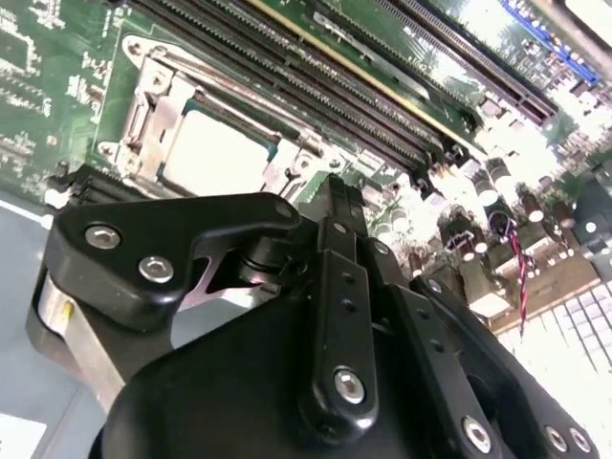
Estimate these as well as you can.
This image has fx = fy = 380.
> how far away is the surface at 69,68 from the camera in this shot
In centimetres, please.
Approximately 15.6 cm.
> how far away is the surface at 501,258 from the camera in this shot
In centimetres, please.
Approximately 19.2 cm.
> how far away is the surface at 171,81 from the camera in this shot
In centimetres, please.
Approximately 15.0 cm.
> how far away is the surface at 492,411 from the camera in this shot
In centimetres, please.
Approximately 8.6 cm.
